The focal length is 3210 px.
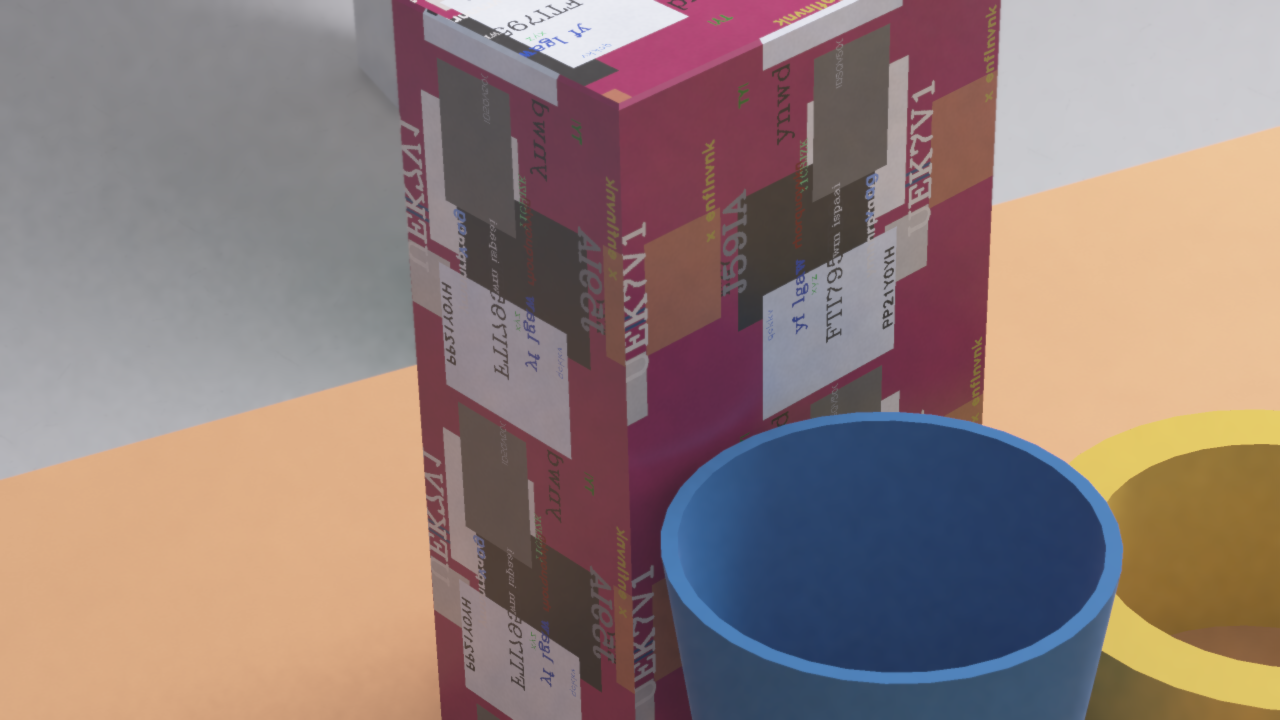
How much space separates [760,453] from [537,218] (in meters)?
0.065

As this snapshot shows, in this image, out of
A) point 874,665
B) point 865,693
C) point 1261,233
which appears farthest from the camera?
point 1261,233

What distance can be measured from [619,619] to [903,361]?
0.078 m

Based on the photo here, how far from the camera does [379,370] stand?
6.727ft

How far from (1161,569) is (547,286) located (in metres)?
0.176

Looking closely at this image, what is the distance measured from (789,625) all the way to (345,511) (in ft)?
0.521

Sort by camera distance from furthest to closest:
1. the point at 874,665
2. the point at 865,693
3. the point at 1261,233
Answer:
the point at 1261,233 > the point at 874,665 > the point at 865,693

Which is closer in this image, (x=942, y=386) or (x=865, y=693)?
(x=865, y=693)

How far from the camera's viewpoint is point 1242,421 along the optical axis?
68.2 cm

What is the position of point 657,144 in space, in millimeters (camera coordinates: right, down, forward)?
(3, -37, 556)

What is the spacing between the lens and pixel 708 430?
59.7 centimetres

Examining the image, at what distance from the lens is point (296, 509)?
0.746 meters

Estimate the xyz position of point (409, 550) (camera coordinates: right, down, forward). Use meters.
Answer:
(-0.052, 0.043, 0.731)

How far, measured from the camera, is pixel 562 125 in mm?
559

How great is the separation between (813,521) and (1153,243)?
0.834 ft

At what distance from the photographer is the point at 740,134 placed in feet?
1.871

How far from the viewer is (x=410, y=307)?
6.935 ft

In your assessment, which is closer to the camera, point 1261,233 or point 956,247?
point 956,247

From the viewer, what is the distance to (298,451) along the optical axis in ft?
2.512

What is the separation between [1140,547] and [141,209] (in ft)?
5.319

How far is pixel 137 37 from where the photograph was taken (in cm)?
245.1

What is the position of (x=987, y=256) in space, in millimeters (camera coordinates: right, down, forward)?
(69, -21, 638)
